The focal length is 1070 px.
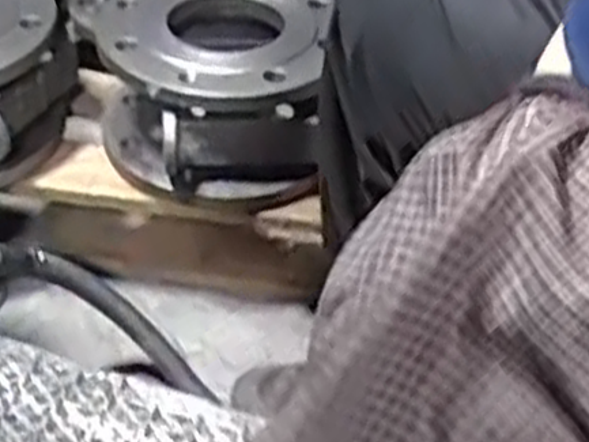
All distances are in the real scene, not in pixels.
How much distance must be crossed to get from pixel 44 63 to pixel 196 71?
0.447 feet

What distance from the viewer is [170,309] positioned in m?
0.984

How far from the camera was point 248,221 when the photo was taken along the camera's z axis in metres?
0.902

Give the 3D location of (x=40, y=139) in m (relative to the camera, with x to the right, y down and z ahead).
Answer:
(-0.232, -0.074, 0.967)

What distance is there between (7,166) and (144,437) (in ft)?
1.150

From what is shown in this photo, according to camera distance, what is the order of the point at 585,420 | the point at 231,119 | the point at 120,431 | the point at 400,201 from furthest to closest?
the point at 231,119 → the point at 120,431 → the point at 400,201 → the point at 585,420

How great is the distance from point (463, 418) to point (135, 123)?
74.7cm

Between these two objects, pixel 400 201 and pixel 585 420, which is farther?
pixel 400 201

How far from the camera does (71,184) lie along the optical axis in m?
0.922

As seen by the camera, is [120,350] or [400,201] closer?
[400,201]

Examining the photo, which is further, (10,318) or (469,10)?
(10,318)

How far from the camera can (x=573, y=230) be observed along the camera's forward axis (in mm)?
212

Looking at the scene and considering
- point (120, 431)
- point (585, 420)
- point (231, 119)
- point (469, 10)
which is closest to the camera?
point (585, 420)

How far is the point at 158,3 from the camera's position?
35.81 inches

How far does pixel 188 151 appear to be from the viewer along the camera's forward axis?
857mm

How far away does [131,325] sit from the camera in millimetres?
867

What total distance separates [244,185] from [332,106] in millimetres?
240

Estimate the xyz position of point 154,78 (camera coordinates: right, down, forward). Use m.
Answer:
(-0.107, -0.109, 0.819)

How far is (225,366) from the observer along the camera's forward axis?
945 mm

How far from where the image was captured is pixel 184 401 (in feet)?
2.125

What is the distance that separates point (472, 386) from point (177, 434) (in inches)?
16.83

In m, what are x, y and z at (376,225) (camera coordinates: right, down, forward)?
(0.020, 0.001, 0.270)

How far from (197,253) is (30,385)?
0.407 metres
